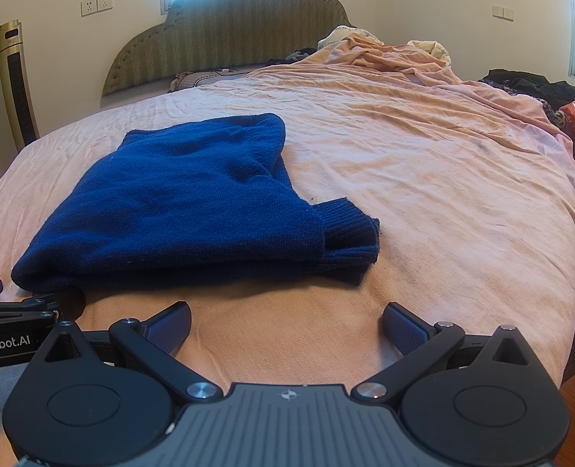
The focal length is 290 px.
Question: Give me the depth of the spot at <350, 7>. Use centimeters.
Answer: ~177.9cm

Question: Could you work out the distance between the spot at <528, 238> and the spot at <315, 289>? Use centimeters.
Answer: ~19.2cm

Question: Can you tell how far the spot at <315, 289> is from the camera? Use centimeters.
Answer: ~15.7cm

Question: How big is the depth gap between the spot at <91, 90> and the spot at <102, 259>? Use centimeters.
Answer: ~97.4cm

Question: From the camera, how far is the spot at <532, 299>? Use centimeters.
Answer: ~13.3cm

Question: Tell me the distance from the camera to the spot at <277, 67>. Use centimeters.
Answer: ~89.0cm

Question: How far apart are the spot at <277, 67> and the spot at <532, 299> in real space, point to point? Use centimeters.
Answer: ~99.7cm

